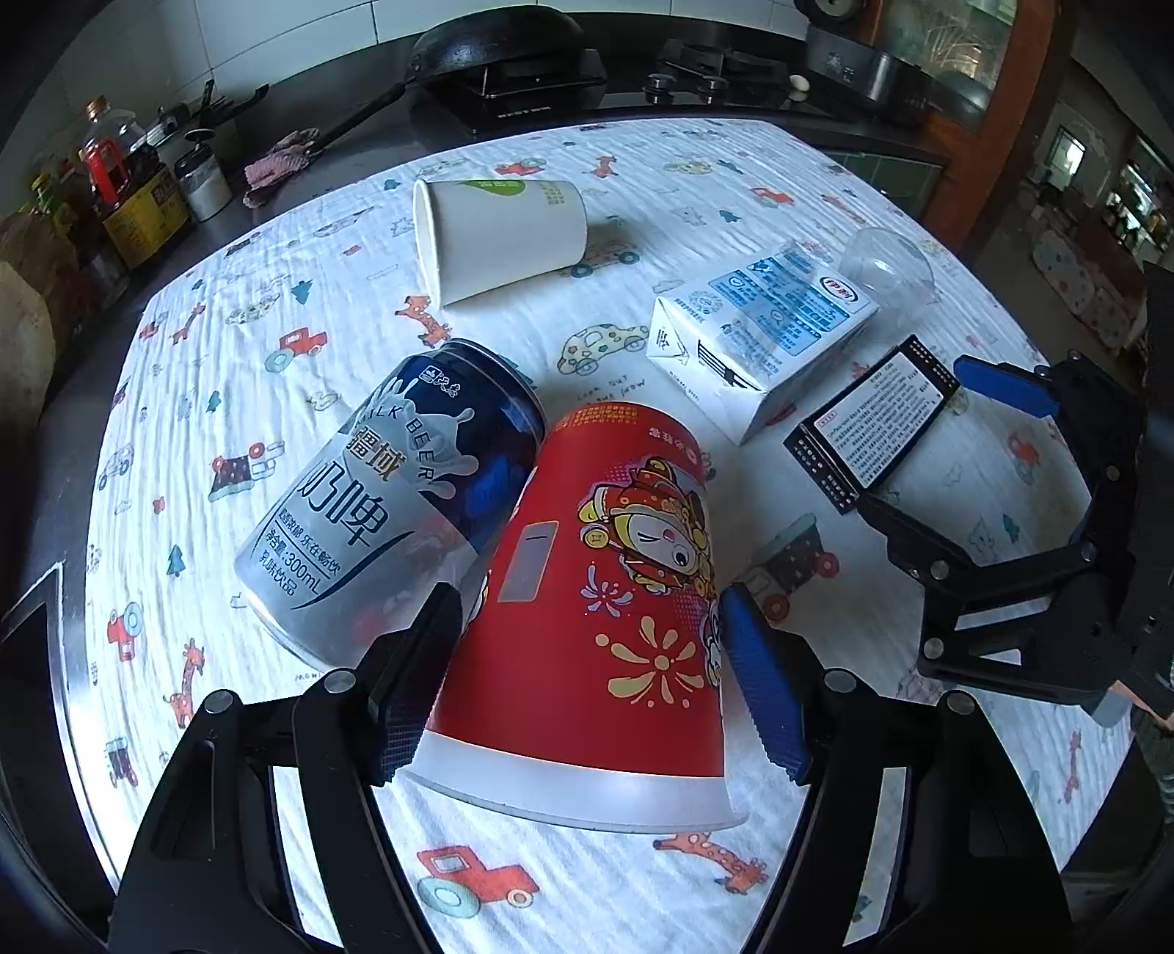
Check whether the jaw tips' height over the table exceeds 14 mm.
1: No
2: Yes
2
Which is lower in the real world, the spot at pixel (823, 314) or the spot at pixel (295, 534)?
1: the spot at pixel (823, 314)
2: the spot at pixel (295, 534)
1
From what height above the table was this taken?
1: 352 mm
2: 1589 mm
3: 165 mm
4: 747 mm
3
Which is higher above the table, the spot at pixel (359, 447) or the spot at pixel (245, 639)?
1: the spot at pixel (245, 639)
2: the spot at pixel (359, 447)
2
